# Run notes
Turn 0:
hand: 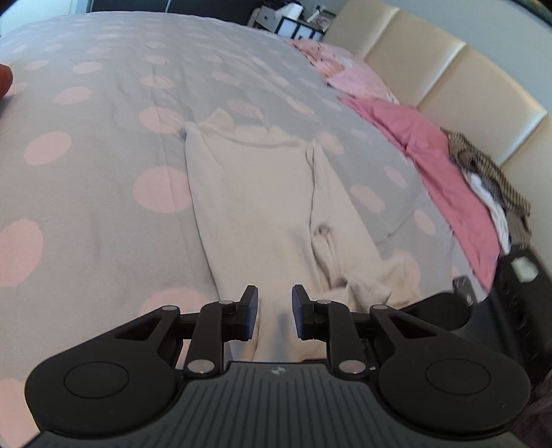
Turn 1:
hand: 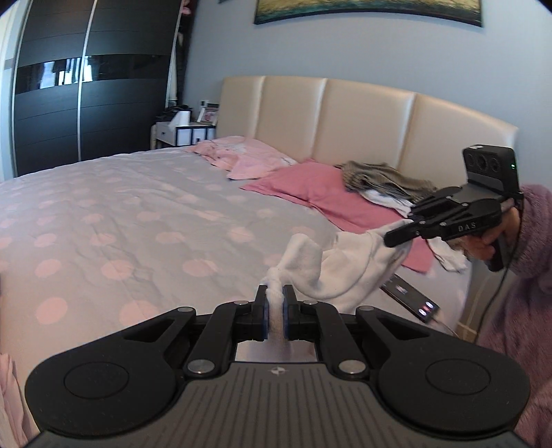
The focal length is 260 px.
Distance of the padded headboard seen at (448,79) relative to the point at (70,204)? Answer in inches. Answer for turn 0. 51.7in
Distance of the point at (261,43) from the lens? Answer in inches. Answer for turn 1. 57.3in
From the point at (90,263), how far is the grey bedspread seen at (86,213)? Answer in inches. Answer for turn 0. 2.2in
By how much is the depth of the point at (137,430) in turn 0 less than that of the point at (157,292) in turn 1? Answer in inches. 16.0in
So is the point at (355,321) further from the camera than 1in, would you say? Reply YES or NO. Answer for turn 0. YES
